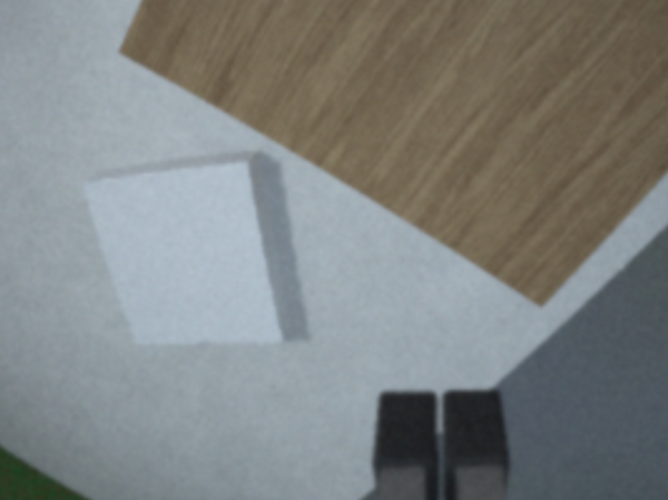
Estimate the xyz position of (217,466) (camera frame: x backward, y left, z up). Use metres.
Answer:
(-0.543, 0.136, -0.233)

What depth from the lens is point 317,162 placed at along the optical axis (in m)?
0.37

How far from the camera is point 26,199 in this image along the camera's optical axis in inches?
16.35

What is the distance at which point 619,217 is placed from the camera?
1.142ft

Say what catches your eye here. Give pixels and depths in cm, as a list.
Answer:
- box (192, 250): 38.2 cm

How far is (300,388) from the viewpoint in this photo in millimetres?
469

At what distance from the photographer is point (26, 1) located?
0.33 metres

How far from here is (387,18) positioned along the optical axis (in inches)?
12.36

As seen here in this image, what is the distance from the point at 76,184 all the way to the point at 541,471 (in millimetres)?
1501

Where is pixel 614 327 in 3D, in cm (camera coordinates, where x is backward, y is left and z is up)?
(-114.6, -67.8, -18.1)

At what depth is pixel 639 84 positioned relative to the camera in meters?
0.30

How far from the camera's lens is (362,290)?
0.41 meters
